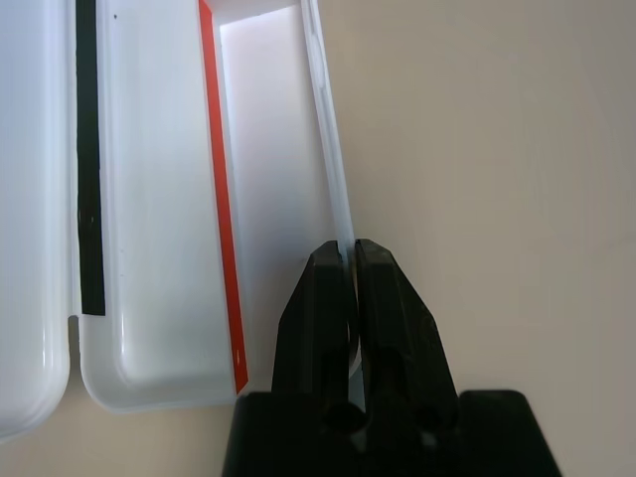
Prompt: I'm wondering how far point x=234, y=168 is from point x=469, y=87. In mm, please.
Response: Roughly 87 millimeters.

Prompt: I'm wondering how far point x=557, y=239 is from point x=300, y=212. In mm, please.
Response: Roughly 83 millimeters.

Prompt: I'm wondering how far point x=70, y=78 is from point x=97, y=205. In mm, please.
Response: Roughly 50 millimeters.

Prompt: Find the distance between point x=97, y=205 and the camera. In mm, please.
Response: Roughly 138 millimeters.

Prompt: How much distance separates the camera from point x=469, y=87? In mm, please.
Response: Roughly 137 millimeters.

Prompt: I'd like the distance from the camera to point x=234, y=168. In mm, please.
Response: Roughly 136 millimeters.

Prompt: depth of point x=70, y=78
In mm, please.
Response: Roughly 145 millimeters.

